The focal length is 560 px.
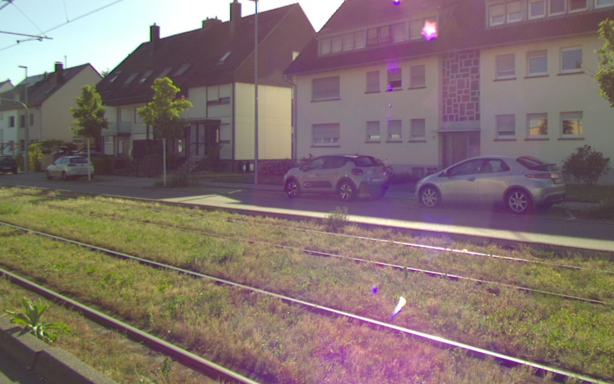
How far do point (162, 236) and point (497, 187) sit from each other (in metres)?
7.95

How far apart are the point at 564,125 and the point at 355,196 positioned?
10.5 metres

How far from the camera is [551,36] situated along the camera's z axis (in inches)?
831

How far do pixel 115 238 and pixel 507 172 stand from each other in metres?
8.84

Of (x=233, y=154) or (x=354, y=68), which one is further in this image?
(x=233, y=154)

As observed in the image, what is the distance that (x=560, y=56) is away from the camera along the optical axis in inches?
851

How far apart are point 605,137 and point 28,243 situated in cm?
1943

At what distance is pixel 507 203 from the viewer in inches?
533

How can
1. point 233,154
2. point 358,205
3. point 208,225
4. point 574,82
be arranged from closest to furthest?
point 208,225
point 358,205
point 574,82
point 233,154

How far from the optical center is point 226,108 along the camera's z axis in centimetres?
3955

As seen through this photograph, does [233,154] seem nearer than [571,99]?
No

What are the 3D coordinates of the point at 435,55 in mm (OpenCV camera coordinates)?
(6048, -6228, 25306)

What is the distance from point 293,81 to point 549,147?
55.4 feet

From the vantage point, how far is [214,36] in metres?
48.2

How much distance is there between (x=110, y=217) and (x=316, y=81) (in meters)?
20.1

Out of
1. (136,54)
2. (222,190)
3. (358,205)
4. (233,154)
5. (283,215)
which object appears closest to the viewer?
(283,215)

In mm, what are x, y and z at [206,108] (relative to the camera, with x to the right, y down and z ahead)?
(-7264, -5953, 41466)

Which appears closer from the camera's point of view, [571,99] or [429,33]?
[571,99]

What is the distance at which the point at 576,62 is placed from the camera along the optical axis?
24892mm

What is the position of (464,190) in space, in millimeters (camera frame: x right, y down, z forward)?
(4133, -14, 14268)

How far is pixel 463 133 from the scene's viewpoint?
83.8ft

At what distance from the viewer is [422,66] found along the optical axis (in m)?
26.8

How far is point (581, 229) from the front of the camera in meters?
10.8
